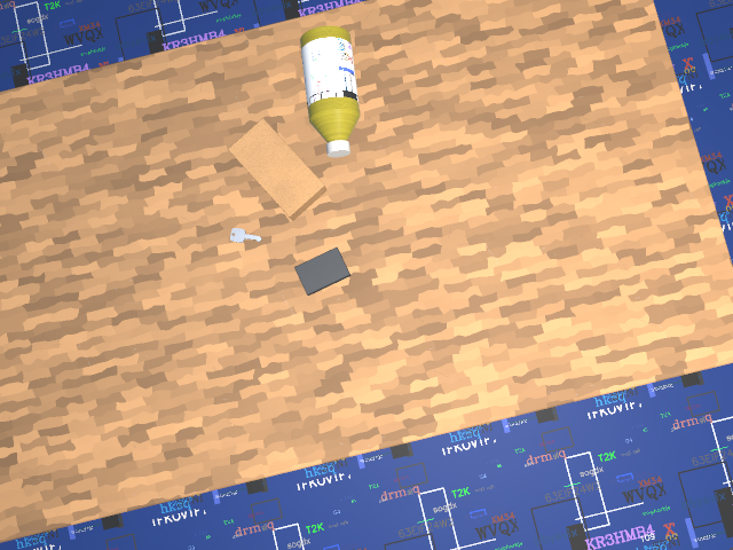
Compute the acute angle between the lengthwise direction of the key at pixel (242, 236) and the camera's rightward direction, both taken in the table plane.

10°

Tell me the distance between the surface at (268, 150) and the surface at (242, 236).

11.8 centimeters

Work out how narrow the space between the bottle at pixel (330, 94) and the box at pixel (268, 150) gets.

2.8 centimeters

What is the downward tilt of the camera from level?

85°

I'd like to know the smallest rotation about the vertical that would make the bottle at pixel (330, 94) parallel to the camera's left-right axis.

83°

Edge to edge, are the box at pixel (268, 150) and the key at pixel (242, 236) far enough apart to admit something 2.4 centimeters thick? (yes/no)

Yes

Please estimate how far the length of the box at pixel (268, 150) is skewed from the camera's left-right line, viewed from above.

48°

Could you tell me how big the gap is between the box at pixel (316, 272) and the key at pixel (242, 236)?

6.0 centimeters

